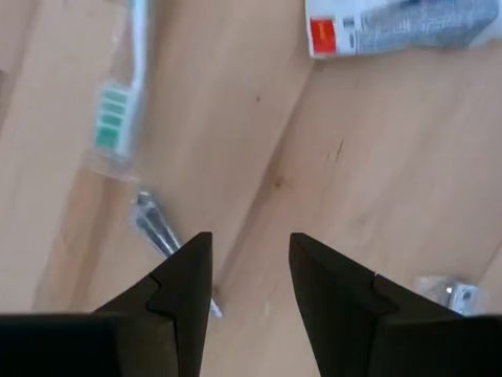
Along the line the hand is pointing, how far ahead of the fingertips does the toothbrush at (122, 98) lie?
0.071 metres
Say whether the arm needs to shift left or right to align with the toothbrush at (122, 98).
left
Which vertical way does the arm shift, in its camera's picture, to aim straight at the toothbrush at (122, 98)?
up
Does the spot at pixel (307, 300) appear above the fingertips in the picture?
no
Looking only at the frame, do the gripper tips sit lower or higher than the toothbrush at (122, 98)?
lower
